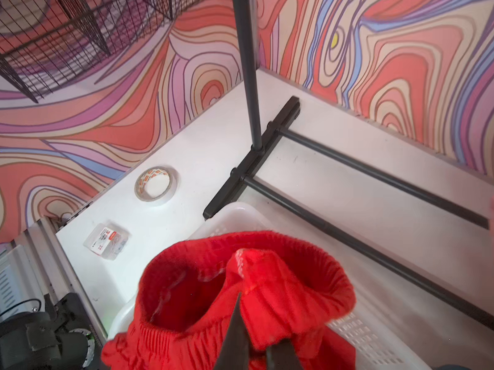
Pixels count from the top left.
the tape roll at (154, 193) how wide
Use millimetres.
104

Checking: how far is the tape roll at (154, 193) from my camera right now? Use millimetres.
504

